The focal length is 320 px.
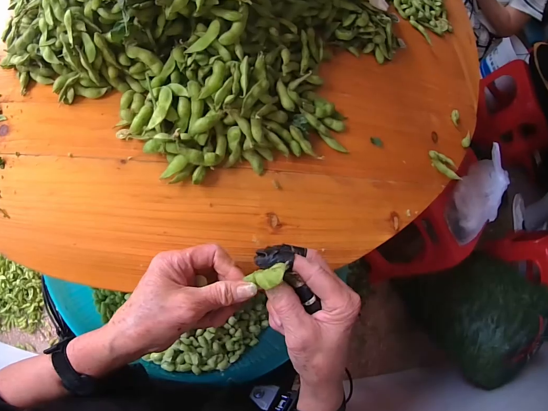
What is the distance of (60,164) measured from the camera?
0.931ft

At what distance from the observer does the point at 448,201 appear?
2.571 feet

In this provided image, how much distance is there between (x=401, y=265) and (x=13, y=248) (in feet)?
3.87

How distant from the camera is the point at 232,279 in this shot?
271 mm

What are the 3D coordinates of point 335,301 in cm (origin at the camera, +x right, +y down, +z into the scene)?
(5.4, 7.7, 25.4)

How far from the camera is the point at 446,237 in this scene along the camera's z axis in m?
0.79

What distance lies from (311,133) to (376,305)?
3.518ft

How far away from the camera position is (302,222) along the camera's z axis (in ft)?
1.15

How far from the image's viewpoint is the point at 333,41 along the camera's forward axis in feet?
1.28

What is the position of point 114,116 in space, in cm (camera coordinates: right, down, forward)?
(-16.9, -9.6, 30.7)

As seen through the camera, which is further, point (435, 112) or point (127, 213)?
point (435, 112)

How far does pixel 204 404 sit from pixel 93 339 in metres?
0.13

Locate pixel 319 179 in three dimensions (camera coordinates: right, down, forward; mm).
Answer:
(52, -28, 363)

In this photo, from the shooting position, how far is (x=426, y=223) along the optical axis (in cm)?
82.2

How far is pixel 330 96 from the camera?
0.38 metres

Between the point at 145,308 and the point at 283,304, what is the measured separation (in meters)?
0.11

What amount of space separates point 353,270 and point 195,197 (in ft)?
3.28

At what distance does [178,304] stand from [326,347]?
0.408ft

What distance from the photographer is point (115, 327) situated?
0.734 feet
